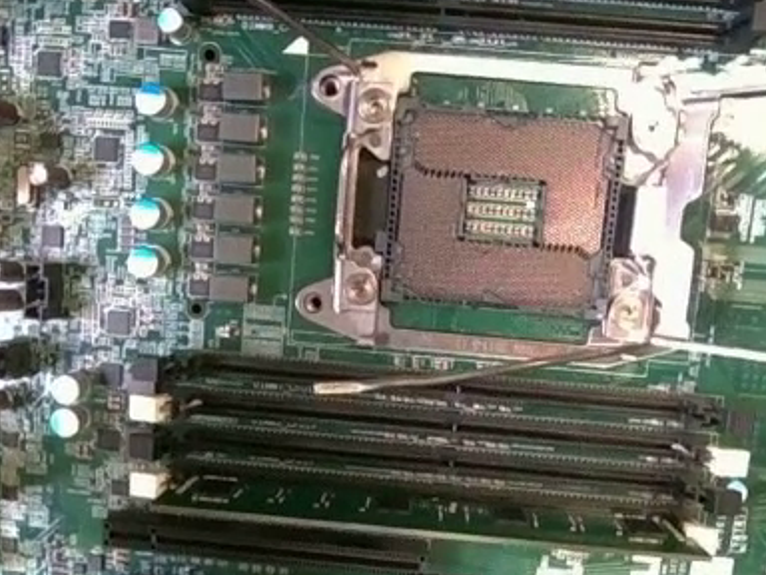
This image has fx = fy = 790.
To pick up the processor socket, how wide is it across (mm)? Reply in plain English.
Approximately 58 millimeters.
Measure the straight-line distance from the processor socket at (495, 210) to the motherboard at (583, 8). Answer in mm. Reply in plain English.
Somewhere around 54 millimeters.
distance from camera to the processor socket (mm)? Reply in plain English.
Close to 204 millimeters.
